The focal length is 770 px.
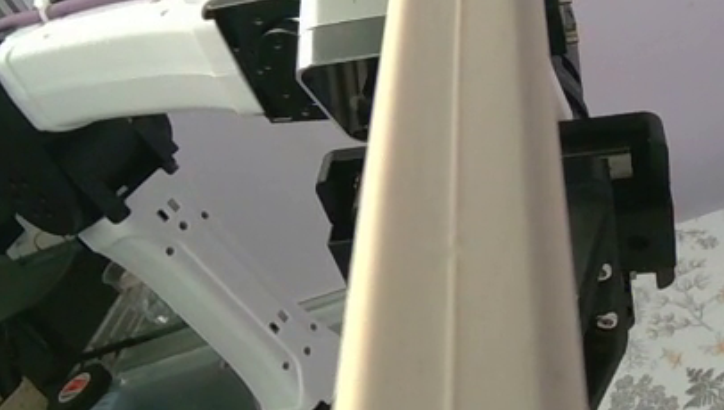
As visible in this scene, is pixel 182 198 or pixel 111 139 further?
pixel 182 198

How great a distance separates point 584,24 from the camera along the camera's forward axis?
698 millimetres

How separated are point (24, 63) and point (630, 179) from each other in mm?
329

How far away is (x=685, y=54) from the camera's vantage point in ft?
2.285

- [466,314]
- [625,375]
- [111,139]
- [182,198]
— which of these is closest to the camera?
[466,314]

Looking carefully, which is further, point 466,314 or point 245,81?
point 245,81

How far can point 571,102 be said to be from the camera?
241 mm

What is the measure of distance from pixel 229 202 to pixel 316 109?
0.585m

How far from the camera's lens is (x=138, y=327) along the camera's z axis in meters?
1.136

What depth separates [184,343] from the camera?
1.033 m

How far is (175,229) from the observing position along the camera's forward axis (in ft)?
1.662

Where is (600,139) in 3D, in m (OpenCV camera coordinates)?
(0.066, -0.018, 0.205)

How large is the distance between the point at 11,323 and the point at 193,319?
1.606 metres

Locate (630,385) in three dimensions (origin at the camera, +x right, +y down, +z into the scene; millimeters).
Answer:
(221, 149, 618)

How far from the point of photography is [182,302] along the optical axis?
0.520 meters

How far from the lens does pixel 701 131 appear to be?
2.423 ft

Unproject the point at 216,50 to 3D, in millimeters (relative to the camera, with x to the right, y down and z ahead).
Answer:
(-61, -67, 337)

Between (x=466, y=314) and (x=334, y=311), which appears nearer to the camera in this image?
(x=466, y=314)

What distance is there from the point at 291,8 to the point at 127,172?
0.233 meters

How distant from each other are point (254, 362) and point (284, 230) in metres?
0.376

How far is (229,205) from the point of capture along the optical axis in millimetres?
893

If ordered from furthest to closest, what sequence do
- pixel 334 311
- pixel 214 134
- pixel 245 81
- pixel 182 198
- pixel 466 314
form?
pixel 334 311, pixel 214 134, pixel 182 198, pixel 245 81, pixel 466 314

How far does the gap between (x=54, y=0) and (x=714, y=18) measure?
55.2 centimetres
